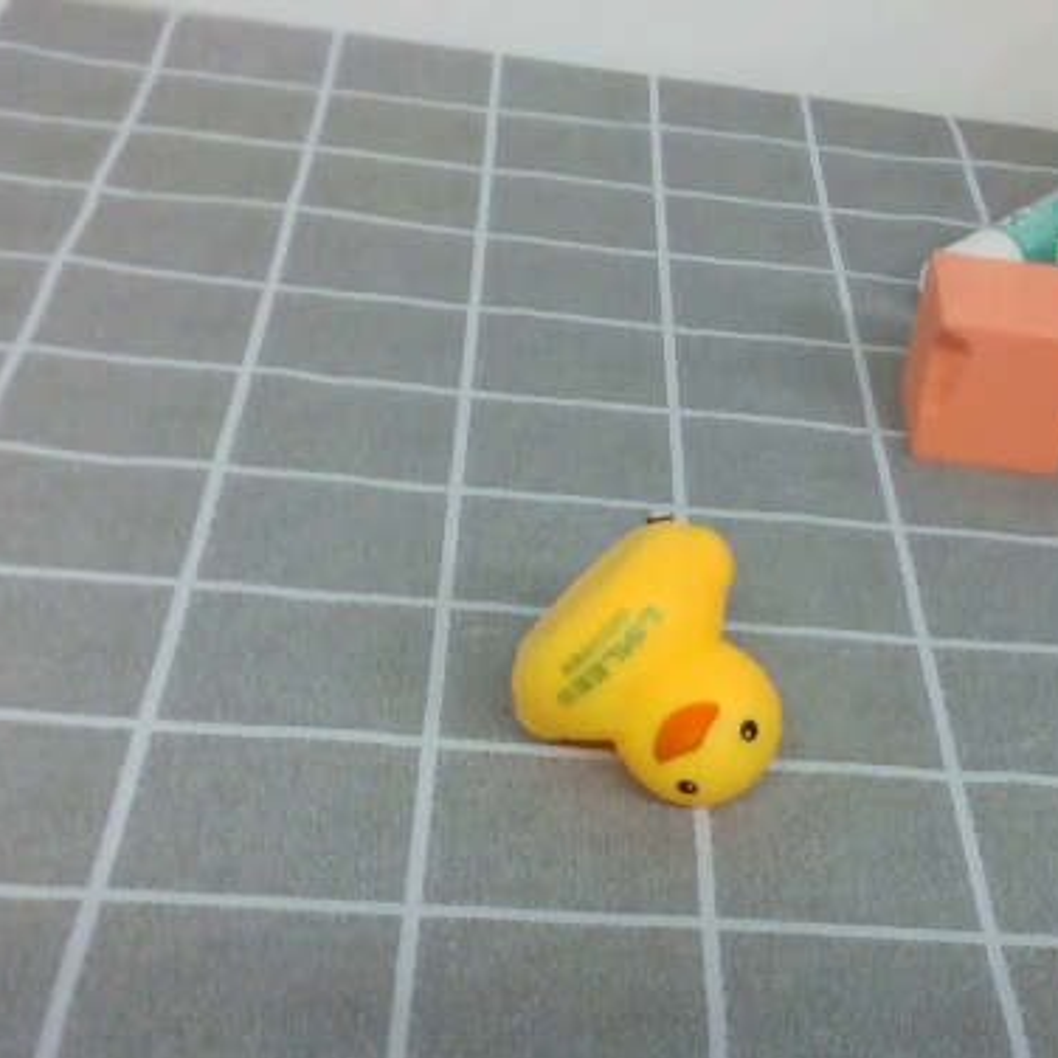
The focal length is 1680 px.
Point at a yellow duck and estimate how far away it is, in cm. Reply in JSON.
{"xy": [628, 662], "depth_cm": 29.6}
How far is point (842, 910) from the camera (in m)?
0.29
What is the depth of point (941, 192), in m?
0.53
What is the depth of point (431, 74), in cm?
54.6
